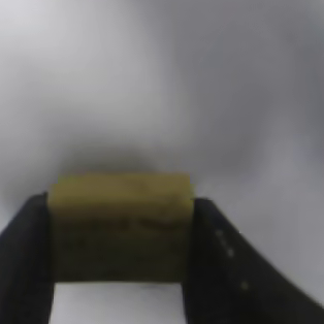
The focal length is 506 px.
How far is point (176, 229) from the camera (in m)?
0.107
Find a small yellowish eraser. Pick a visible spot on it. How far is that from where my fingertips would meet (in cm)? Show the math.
Where the fingertips would meet: pixel (117, 231), depth ≈ 12.0 cm
Small yellowish eraser: pixel (120, 231), depth ≈ 10.7 cm
Forward = object depth - fingertip depth = 10.7 - 12.0 = -1.3 cm
Right of the fingertips ≈ 0.0 cm
Down from the fingertips ≈ -0.3 cm
Distance = sqrt(forward^2 + right^2 + down^2) = sqrt((-1.3)^2 + 0.0^2 + (-0.3)^2) = 1.3 cm
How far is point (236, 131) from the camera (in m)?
0.148
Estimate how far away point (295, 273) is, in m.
0.164
